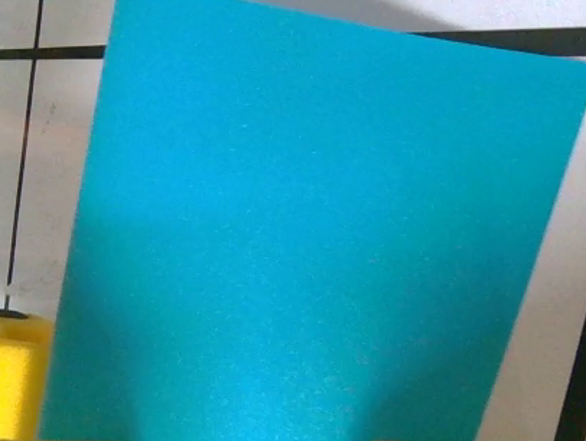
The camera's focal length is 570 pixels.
Query: Is pixel x=511, y=203 more distant from the camera than 4 centimeters? (Y/N)
Result: Y.
Query: Estimate how far from the lens pixel x=468, y=253 is.
Result: 8.5 centimeters.
Query: Estimate the distance from the camera to pixel x=241, y=175.
Result: 10.5 centimeters.
